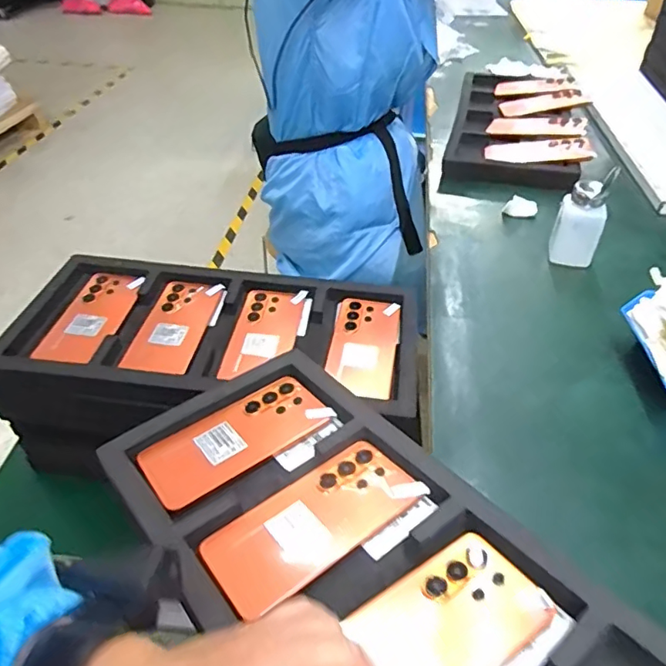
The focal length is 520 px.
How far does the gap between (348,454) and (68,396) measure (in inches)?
13.53

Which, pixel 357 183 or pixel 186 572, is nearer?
pixel 186 572

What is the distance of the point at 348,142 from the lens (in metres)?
1.031

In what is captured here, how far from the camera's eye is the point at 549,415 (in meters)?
0.514

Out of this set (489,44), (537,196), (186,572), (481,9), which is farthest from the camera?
(481,9)

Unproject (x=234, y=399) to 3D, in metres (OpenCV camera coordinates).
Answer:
(-0.097, 0.066, 0.513)

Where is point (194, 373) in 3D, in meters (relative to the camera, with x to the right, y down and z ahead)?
(-0.154, 0.045, 0.576)

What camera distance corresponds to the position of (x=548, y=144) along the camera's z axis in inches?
35.83

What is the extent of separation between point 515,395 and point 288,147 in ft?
2.442

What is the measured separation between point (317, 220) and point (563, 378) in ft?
2.144

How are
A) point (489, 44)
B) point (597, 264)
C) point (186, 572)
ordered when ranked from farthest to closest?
point (489, 44) → point (597, 264) → point (186, 572)

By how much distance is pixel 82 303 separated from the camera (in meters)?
0.671

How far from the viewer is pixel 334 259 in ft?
3.505

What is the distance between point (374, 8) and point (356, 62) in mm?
85

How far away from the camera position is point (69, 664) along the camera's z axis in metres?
0.259

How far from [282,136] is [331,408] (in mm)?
715

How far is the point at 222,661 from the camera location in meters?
0.253

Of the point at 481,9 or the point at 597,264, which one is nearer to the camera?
the point at 597,264

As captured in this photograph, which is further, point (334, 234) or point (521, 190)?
point (334, 234)

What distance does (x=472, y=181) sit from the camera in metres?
0.885

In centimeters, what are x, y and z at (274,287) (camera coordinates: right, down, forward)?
(-7.9, -6.2, 70.5)

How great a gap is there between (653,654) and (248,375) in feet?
1.266

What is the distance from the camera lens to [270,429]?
488 mm
